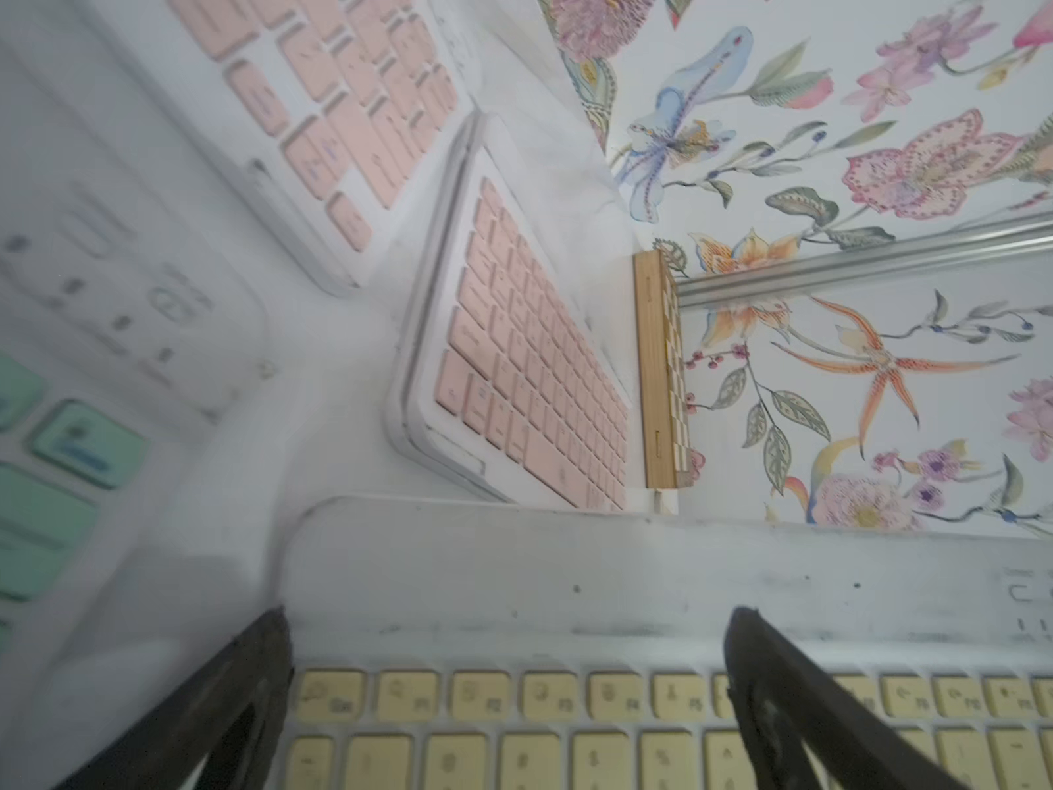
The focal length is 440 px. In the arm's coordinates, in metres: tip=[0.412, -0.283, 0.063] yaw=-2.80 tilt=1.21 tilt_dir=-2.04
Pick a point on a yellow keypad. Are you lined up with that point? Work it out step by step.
Yellow keypad: at (479, 689)
Where the gripper would land if it went straight down: (343, 609)
Error right in the image ~ 0.004 m
Error up in the image ~ -0.013 m
Image right, in the arm's axes = (cos(yaw), sin(yaw)) = (cos(-2.80), sin(-2.80)) = (-0.942, -0.335)
Image up, in the arm's axes = (-sin(yaw), cos(yaw)) = (0.335, -0.942)
Move = error right * image right + error up * image up = 0.004 * (-0.942, -0.335) + (-0.013) * (0.335, -0.942) = (-0.008, 0.011) m
Target = tip + move = (0.412, -0.283) + (-0.008, 0.011) = (0.404, -0.272) m
Length of the move = sqrt((-0.008)**2 + 0.011**2) = 0.014 m
Lined up (within 0.02 m)? 0.014 < 0.02, so yes
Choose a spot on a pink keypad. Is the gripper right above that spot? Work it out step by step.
Pink keypad: at (247, 80)
Where the gripper would land if it went straight down: (343, 609)
Error right in the image ~ -0.046 m
Error up in the image ~ 0.115 m
Image right, in the arm's axes = (cos(yaw), sin(yaw)) = (cos(-2.80), sin(-2.80)) = (-0.942, -0.335)
Image up, in the arm's axes = (-sin(yaw), cos(yaw)) = (0.335, -0.942)
Move = error right * image right + error up * image up = -0.046 * (-0.942, -0.335) + 0.115 * (0.335, -0.942) = (0.082, -0.093) m
Target = tip + move = (0.412, -0.283) + (0.082, -0.093) = (0.494, -0.376) m
Length of the move = sqrt(0.082**2 + (-0.093)**2) = 0.124 m
Lined up (within 0.02 m)? 0.124 >= 0.02, so no
